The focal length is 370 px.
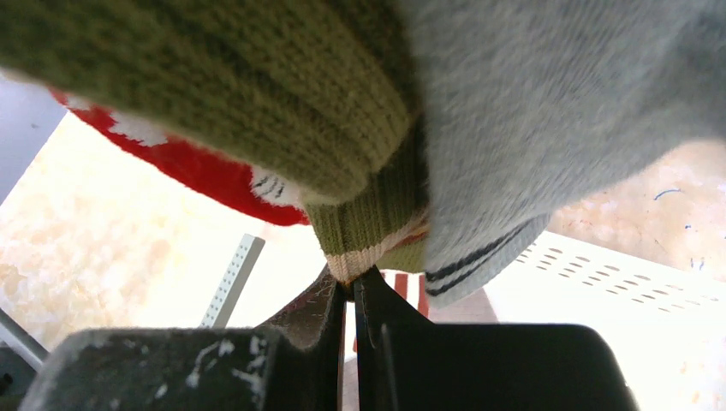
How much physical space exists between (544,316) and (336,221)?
0.234 metres

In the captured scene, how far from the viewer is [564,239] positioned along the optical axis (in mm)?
205

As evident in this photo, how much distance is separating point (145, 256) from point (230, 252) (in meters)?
0.104

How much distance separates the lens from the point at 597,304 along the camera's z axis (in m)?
0.256

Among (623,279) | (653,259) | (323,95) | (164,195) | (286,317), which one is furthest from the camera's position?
(164,195)

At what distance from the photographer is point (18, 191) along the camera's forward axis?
479mm

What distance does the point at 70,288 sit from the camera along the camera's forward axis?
399mm

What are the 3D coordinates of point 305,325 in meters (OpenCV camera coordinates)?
(-0.012, 0.025, 0.077)

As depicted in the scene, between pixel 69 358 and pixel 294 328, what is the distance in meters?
0.047

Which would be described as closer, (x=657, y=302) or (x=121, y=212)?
(x=657, y=302)

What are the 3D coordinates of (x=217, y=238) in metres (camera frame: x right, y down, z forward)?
(-0.146, 0.030, 0.369)

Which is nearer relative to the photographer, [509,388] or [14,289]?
[509,388]

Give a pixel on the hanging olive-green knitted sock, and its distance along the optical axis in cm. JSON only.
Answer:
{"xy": [257, 94], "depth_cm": 5.2}

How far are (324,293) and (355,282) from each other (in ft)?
0.039

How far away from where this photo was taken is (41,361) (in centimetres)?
37.3

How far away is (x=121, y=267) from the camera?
390 mm

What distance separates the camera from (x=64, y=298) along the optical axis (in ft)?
1.302

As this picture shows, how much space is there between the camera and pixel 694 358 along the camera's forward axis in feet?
0.711
